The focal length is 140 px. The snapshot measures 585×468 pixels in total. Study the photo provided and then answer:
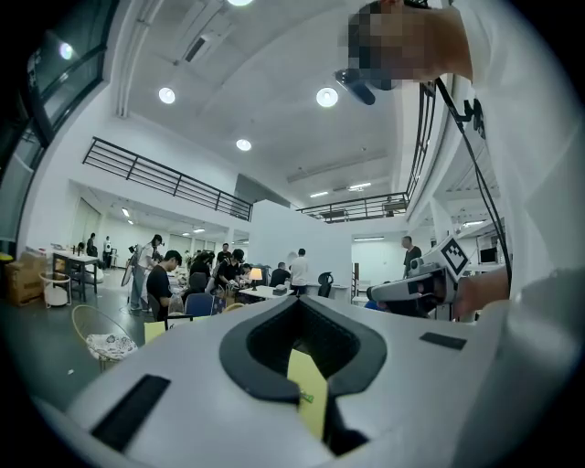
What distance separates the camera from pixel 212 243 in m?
8.049

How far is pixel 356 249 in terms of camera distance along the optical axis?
222.09 inches

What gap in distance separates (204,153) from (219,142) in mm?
706

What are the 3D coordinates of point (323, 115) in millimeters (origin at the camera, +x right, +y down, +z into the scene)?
(903, -3800, 3658)

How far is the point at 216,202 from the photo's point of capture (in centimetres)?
466.8

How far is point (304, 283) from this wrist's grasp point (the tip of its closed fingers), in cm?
324.6

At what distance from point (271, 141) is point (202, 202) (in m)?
3.406

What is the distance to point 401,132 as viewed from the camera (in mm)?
2887

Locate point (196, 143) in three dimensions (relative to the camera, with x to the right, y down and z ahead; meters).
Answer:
(-3.479, -3.122, 3.758)

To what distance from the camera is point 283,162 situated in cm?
585.0

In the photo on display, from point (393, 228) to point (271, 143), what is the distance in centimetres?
552.0

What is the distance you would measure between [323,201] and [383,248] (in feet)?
16.204

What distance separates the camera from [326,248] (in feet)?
11.806

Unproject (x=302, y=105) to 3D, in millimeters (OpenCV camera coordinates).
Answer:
(212, -3927, 3381)

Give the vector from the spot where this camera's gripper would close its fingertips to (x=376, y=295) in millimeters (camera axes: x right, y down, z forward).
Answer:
(137, 60, 105)

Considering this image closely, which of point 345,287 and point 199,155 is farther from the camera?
point 199,155

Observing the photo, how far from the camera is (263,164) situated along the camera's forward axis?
5995 mm

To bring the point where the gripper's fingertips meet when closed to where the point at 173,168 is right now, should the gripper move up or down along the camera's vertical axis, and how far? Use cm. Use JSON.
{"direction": "up", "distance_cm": 202.5}

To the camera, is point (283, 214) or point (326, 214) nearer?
point (283, 214)

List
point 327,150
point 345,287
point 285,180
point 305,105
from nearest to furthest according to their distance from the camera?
point 345,287 < point 305,105 < point 327,150 < point 285,180

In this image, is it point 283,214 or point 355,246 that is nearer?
point 283,214

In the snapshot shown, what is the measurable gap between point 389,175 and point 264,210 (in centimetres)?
636.8

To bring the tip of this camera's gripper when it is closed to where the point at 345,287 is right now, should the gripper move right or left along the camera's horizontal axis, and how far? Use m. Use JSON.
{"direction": "right", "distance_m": 1.074}

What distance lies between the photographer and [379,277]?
491.0 cm

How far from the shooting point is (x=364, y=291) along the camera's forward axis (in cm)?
468.9

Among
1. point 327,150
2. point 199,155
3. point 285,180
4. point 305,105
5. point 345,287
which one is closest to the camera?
point 345,287

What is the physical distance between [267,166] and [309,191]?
2975 millimetres
